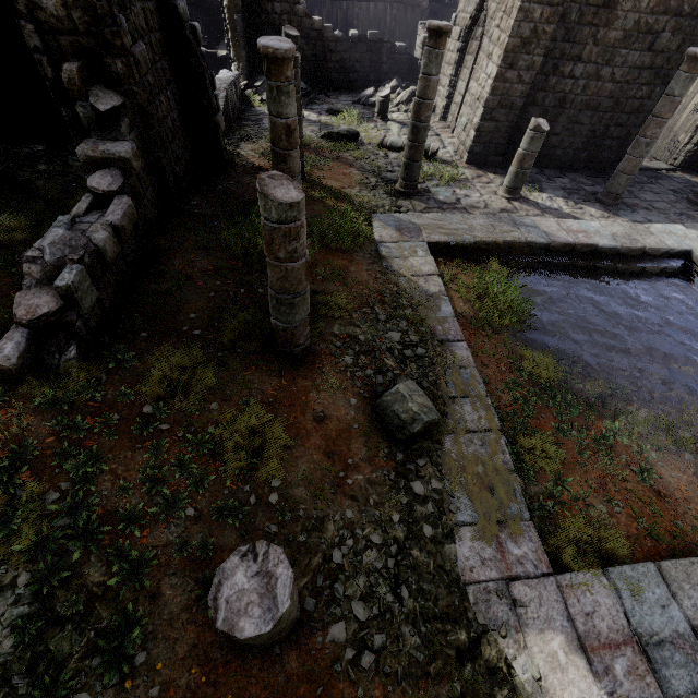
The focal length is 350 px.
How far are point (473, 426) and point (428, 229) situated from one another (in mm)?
5551

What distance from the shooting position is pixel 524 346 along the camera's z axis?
22.7 feet

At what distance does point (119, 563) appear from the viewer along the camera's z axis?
328cm

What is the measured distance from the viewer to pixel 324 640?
3.38 meters

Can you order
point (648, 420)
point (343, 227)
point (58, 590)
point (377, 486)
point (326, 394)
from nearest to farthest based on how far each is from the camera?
point (58, 590), point (377, 486), point (326, 394), point (648, 420), point (343, 227)

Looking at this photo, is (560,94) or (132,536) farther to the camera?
(560,94)

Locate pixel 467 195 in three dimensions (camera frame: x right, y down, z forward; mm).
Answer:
(3809, -4933, 11234)

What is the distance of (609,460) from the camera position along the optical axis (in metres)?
5.51

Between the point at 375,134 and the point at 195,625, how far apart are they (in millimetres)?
16283

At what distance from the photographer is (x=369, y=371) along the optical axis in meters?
5.68

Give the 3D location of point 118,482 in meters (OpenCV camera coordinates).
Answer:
(-2.41, 1.40, 3.64)

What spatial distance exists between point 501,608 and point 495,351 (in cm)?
430

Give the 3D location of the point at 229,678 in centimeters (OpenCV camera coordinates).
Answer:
(-103, 285, 301)

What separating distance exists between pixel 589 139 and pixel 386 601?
1634cm

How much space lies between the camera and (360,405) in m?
5.22

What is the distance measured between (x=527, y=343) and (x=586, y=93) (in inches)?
414

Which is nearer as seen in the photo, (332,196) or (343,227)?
(343,227)

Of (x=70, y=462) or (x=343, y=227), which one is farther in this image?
(x=343, y=227)

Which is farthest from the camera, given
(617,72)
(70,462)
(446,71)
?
(446,71)

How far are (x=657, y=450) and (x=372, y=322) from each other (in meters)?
5.24

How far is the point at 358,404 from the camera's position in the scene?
17.1 feet

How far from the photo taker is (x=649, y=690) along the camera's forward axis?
3.55 meters

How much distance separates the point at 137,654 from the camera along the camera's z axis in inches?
117
